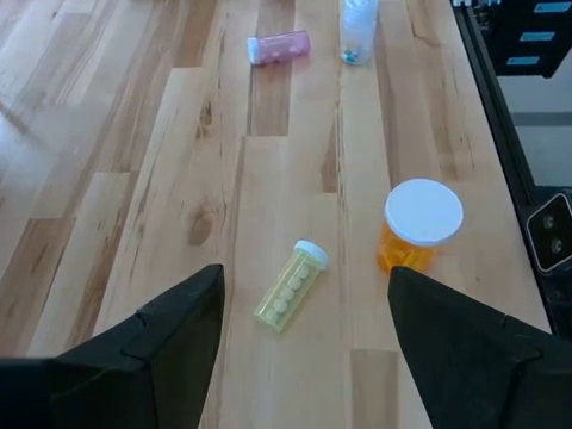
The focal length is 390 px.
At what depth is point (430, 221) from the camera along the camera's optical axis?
23.1 centimetres

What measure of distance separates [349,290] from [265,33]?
1.038 ft

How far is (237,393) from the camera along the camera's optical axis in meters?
0.25

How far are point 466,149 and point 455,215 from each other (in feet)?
0.44

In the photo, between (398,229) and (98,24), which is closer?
(398,229)

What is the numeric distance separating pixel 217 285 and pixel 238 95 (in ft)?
1.08

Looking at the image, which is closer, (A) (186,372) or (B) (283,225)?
(A) (186,372)

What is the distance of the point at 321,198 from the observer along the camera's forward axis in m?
0.32

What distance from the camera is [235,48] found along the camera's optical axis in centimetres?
43.1

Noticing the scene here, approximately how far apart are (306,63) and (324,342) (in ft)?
0.95

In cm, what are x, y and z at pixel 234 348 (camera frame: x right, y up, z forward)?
(-3.6, -9.1, 26.2)

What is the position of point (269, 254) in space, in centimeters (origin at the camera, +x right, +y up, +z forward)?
(-1.3, -3.1, 29.7)

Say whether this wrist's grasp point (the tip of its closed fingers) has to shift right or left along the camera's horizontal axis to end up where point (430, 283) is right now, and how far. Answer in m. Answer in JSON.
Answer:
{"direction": "right", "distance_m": 0.027}

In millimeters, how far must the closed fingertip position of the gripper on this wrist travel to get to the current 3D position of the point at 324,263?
175

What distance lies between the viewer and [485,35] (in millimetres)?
575

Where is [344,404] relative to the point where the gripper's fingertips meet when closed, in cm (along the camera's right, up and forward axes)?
(2.9, -9.9, 13.1)

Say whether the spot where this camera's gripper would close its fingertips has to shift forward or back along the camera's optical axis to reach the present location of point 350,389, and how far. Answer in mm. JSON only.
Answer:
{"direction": "forward", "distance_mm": 135}

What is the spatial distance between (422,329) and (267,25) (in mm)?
441

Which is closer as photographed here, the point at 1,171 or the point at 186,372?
the point at 186,372

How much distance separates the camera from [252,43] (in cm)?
39.9

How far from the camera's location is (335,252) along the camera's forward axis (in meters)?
0.29

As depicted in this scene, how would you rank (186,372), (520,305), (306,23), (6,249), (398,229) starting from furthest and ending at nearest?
(306,23) → (6,249) → (520,305) → (398,229) → (186,372)

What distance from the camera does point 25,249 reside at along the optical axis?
1.015 feet

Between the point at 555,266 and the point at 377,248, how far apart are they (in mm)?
115

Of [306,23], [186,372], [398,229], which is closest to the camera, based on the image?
[186,372]

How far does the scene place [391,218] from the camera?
0.23m

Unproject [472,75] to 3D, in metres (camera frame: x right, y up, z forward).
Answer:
(0.186, 0.139, 0.387)
